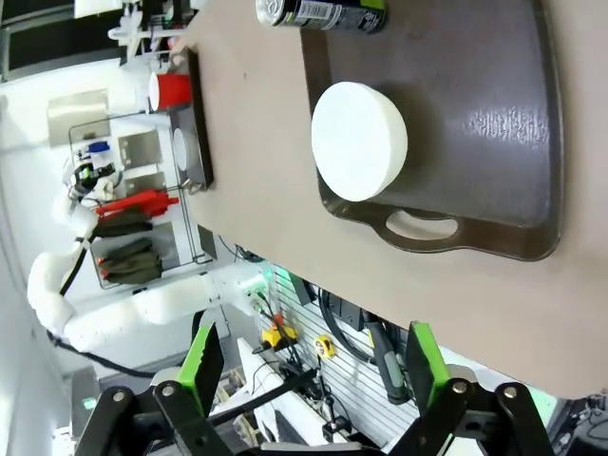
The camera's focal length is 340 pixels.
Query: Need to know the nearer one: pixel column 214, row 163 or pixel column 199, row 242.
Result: pixel column 214, row 163
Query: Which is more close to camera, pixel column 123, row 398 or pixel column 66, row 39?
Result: pixel column 123, row 398
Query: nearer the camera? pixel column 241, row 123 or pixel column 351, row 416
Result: pixel column 241, row 123
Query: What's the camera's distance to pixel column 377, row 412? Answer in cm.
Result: 75.7cm
